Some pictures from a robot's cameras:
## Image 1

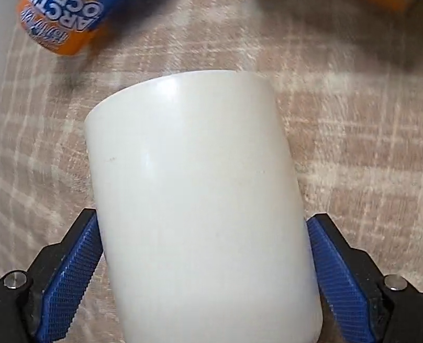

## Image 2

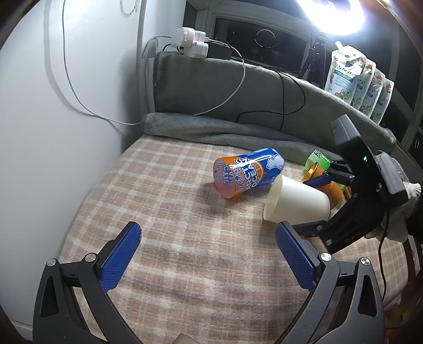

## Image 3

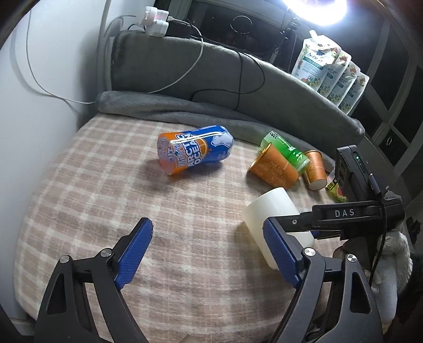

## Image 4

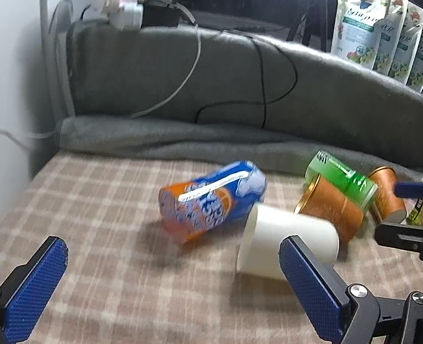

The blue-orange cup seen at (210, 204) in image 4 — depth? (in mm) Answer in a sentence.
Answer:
The blue-orange cup seen at (210, 204) in image 4 sits 257 millimetres from the camera.
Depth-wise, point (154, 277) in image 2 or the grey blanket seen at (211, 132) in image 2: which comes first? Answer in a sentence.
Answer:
Weighing point (154, 277) in image 2 against the grey blanket seen at (211, 132) in image 2 for camera distance, the nearer is point (154, 277) in image 2.
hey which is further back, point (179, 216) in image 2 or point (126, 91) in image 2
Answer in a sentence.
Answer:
Measured from the camera, the farther of point (179, 216) in image 2 and point (126, 91) in image 2 is point (126, 91) in image 2.
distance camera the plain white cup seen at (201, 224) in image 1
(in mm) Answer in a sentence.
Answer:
Looking through the camera, the plain white cup seen at (201, 224) in image 1 is about 81 millimetres away.
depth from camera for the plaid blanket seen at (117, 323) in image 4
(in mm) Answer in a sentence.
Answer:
Along the camera's viewing axis, the plaid blanket seen at (117, 323) in image 4 is 184 millimetres out.
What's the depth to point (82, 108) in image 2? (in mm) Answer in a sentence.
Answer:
Point (82, 108) in image 2 appears at a camera distance of 210 millimetres.
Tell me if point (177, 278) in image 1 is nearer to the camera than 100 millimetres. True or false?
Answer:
true
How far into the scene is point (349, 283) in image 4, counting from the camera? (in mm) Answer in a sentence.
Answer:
Relative to the camera, point (349, 283) in image 4 sits at a depth of 256 millimetres.
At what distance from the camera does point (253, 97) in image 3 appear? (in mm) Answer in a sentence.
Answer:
The photo places point (253, 97) in image 3 at a depth of 350 millimetres.
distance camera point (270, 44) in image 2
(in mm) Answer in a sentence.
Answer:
The estimated depth of point (270, 44) in image 2 from the camera is 772 millimetres.
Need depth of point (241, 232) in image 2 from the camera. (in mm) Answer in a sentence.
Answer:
The camera is separated from point (241, 232) in image 2 by 222 millimetres.
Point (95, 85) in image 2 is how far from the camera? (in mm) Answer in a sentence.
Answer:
The range from the camera to point (95, 85) in image 2 is 221 millimetres.
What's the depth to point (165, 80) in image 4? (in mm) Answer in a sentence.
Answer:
The estimated depth of point (165, 80) in image 4 from the camera is 370 millimetres.
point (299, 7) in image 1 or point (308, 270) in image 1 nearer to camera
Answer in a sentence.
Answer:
The nearer to the camera, of point (299, 7) in image 1 and point (308, 270) in image 1, is point (308, 270) in image 1.
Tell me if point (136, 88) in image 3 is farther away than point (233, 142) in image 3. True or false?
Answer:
true
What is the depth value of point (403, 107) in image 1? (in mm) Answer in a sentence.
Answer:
In camera coordinates, point (403, 107) in image 1 has a depth of 110 millimetres.
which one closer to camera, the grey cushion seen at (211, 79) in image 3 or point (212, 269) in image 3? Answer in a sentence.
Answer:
Between the grey cushion seen at (211, 79) in image 3 and point (212, 269) in image 3, the lens is nearest to point (212, 269) in image 3.
